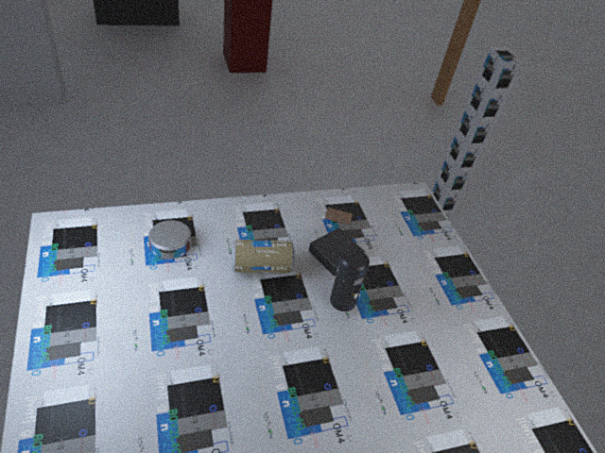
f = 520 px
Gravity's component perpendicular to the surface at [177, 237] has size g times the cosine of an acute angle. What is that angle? About 0°.
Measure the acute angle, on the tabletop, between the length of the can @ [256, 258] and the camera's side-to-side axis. About 5°.
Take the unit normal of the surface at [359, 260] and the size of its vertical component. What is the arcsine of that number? About 90°.
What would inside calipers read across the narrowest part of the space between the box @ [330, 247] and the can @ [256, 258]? About 4.5 centimeters.
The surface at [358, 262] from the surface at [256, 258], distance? About 20.8 centimeters.
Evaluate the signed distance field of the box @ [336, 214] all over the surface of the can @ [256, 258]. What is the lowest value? About 15.1 centimeters.
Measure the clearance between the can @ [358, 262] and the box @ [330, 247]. About 3.8 centimeters.
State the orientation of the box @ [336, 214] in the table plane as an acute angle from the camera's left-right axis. About 15°.
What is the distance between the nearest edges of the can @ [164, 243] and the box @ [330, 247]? About 25.0 centimeters.
